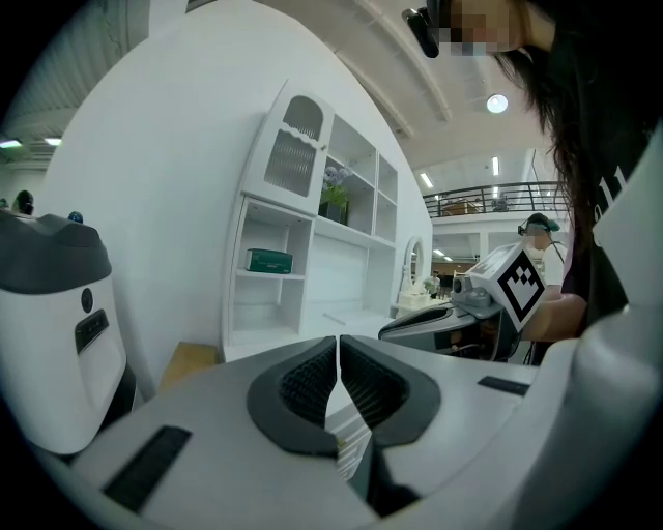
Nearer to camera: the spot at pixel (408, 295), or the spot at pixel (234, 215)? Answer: the spot at pixel (234, 215)
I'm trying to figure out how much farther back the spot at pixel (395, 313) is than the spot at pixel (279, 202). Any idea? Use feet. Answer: 3.5 ft
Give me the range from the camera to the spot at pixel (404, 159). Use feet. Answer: 5.6 ft
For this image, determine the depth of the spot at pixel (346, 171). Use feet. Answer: 2.1 ft
